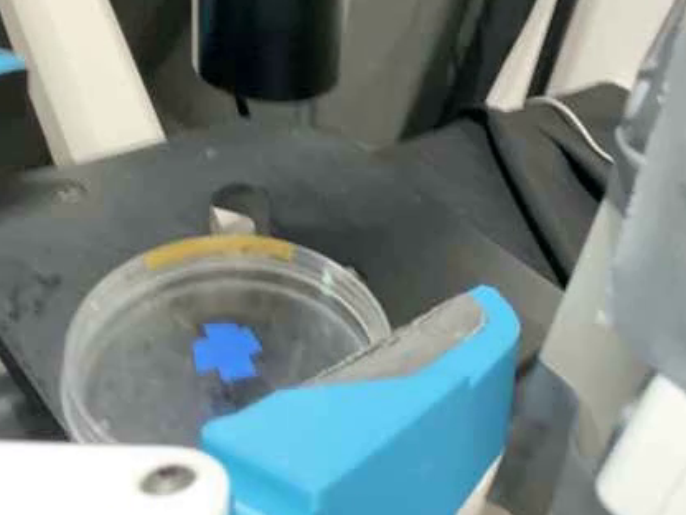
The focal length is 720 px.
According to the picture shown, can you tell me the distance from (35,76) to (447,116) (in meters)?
0.936

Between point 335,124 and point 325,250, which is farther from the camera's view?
point 335,124

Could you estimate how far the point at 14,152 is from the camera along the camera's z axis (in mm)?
1021

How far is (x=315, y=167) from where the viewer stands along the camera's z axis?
34.3 centimetres

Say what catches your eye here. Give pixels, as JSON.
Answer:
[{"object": "petri dish", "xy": [147, 359]}, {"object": "blue cross", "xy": [226, 352]}]

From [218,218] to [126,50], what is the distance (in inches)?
4.58

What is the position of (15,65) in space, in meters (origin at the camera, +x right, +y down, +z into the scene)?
(-0.117, -0.070, 0.269)

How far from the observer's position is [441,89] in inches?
45.55

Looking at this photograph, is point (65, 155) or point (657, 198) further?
point (65, 155)

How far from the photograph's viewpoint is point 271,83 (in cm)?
21.6

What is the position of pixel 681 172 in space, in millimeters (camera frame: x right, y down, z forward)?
(49, -12, 101)

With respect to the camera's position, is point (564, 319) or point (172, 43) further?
point (172, 43)

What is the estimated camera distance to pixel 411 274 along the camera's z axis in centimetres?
29.1

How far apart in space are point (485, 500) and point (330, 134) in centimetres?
22.3

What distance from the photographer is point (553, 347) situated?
15.6 centimetres

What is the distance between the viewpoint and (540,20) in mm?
1126

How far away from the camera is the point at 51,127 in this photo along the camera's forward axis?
35.0 cm

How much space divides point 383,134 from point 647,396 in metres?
1.081
